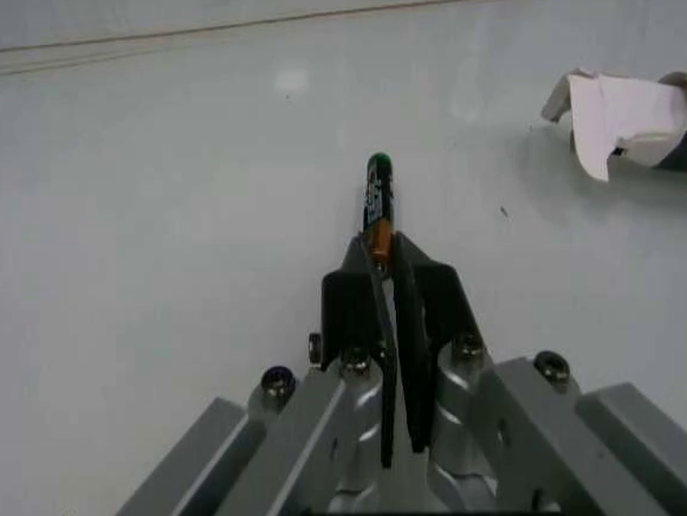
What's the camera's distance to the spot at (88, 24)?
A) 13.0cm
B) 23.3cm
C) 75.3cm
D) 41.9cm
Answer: B)
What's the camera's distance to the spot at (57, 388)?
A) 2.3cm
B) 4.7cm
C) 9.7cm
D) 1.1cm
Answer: C)
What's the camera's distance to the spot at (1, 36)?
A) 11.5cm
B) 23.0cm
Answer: B)
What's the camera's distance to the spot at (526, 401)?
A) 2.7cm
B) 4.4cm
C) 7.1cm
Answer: C)
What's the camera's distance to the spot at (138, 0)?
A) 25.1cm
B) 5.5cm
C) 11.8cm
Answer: A)
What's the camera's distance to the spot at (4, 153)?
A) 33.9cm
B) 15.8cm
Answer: B)
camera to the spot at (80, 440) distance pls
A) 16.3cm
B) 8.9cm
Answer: B)
